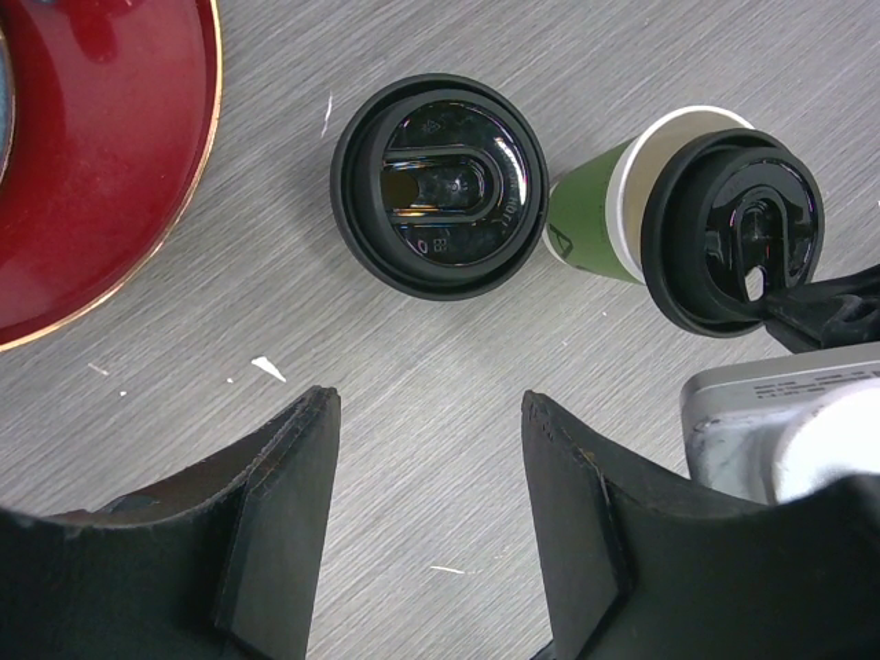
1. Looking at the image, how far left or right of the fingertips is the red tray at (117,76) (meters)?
0.159 m to the left
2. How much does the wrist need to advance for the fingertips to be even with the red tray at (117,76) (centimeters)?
19.4 cm
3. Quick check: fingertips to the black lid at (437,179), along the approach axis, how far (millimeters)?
93 mm
